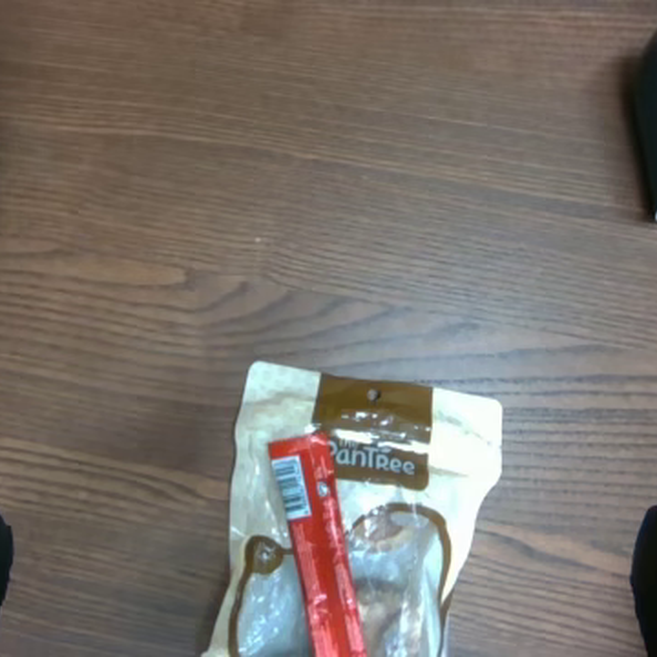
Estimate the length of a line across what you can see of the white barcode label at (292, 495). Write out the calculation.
Physical size: about 3.4 cm
Opposite edges: (284, 457), (298, 519)
Size in the image = sqrt((298 - 284)^2 + (519 - 457)^2) = 64 px
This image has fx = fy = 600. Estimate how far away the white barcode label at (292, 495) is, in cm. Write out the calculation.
Depth = focal length * physical size / size in the image = 600 * 3.4 / 64 = 31.9 cm
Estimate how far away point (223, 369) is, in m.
0.368
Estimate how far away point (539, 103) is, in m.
0.401
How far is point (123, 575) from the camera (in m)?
0.346
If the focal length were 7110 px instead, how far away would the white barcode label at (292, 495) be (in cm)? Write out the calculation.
Depth = focal length * physical size / size in the image = 7110 * 3.4 / 64 = 377.7 cm
